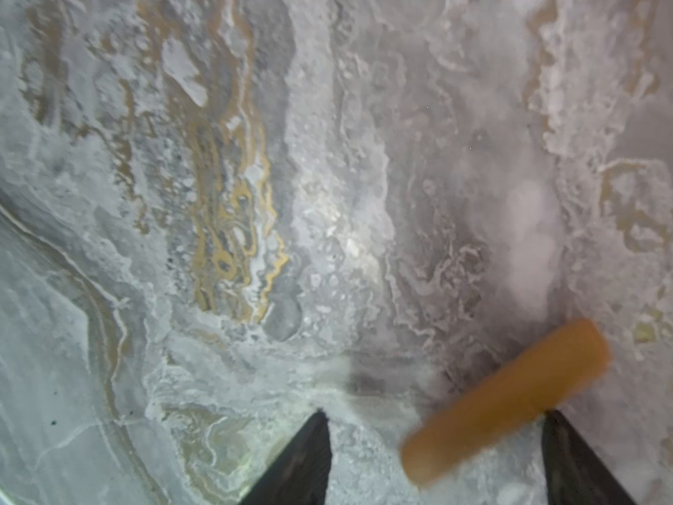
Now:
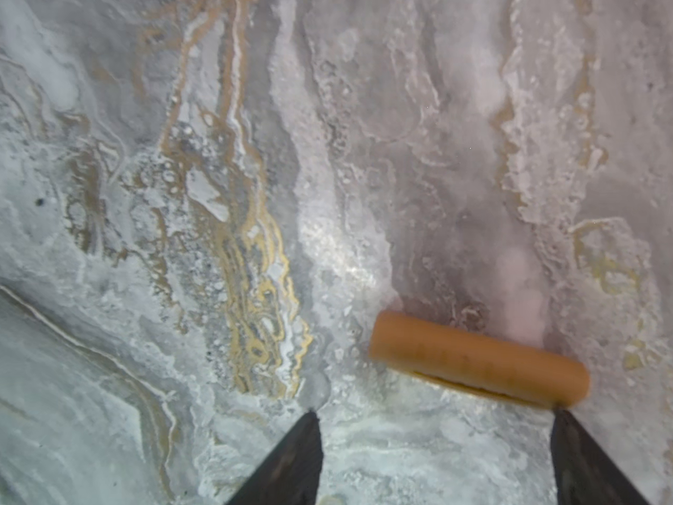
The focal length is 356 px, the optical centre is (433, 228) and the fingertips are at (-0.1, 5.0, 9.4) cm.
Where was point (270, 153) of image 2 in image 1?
[262, 28]
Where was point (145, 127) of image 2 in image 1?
out of view
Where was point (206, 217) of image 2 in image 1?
[181, 99]
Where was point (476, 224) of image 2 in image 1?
[491, 147]
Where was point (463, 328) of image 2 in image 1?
[459, 269]
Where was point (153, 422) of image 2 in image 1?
[102, 330]
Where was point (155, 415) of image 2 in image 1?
[105, 322]
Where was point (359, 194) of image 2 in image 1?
[360, 93]
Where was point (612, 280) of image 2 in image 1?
[638, 235]
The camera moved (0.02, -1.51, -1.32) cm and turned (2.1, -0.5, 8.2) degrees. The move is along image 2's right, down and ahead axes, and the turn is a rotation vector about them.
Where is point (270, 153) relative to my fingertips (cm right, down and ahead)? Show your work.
Match in image 1: (262, 28)
Lens distortion: small, but non-square pixels can throw off triangulation
Depth: about 9.9 cm
Right of the camera = (x - centre x) * depth / focal length = (270 - 433) * 9.9 / 356 = -4.5 cm
Down from the camera = (y - centre y) * depth / focal length = (153 - 228) * 9.9 / 356 = -2.1 cm
Offset = (right, down, depth) - fingertips = (-4.5, -2.1, 9.9) - (-0.1, 5.0, 9.4) = (-4.4, -7.1, 0.5) cm
If I closed now, would that point be between the fingertips? no
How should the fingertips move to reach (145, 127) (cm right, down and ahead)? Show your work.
Match in image 1: out of view, so can't triangulate
Depth: about 10.2 cm
Right of the camera: about -8.3 cm
Down from the camera: about -2.7 cm
Offset = (right, down, depth) - fingertips = (-8.3, -2.7, 10.2) - (-0.1, 5.0, 9.4) = (-8.2, -7.7, 0.8) cm
If I closed now, would that point be between the fingertips? no
